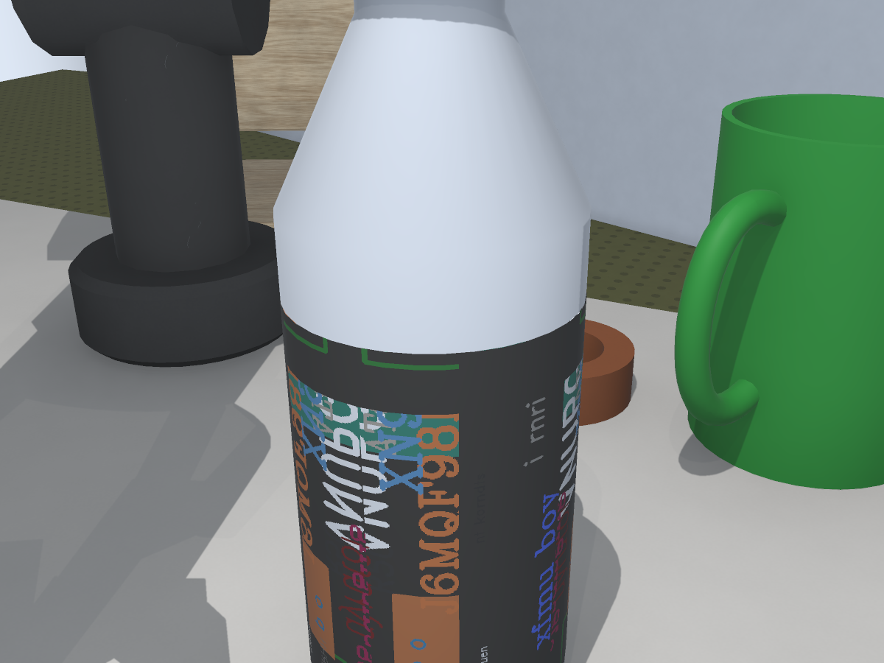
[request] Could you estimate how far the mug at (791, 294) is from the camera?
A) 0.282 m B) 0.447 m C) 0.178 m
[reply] A
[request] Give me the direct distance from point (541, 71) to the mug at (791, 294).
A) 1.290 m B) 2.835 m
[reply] B
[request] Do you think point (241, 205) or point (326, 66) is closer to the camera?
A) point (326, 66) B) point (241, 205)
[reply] B
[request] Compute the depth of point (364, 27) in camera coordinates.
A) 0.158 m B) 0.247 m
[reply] A
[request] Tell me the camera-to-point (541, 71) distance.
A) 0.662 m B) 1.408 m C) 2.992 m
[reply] C
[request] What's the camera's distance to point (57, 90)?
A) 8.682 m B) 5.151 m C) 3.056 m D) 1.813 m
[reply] B
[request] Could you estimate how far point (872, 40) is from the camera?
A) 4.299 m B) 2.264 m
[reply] B
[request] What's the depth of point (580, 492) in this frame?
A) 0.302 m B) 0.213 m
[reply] A
